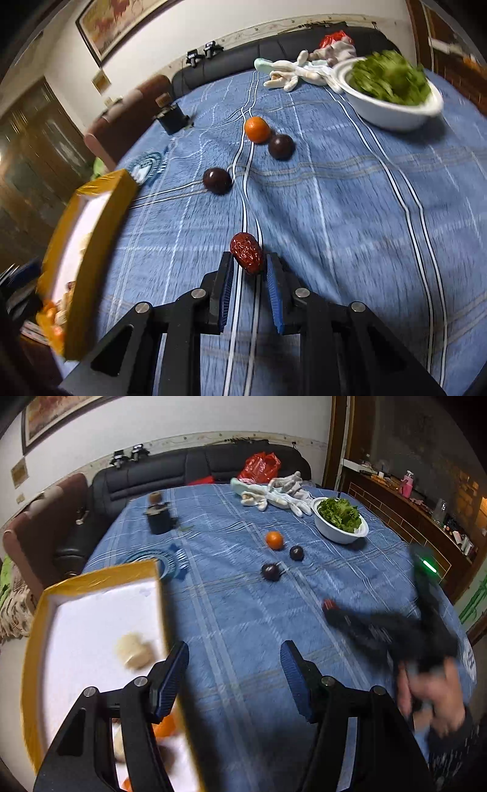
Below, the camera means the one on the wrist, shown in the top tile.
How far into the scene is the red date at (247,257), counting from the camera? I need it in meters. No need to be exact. That's 0.11 meters.
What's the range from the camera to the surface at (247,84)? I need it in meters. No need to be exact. I'd say 0.40 meters.
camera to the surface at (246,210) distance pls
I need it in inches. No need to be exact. Roughly 6 inches.
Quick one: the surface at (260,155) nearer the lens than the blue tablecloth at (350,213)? nope
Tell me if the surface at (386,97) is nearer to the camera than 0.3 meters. yep
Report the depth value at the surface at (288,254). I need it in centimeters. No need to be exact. Close to 13 centimeters.
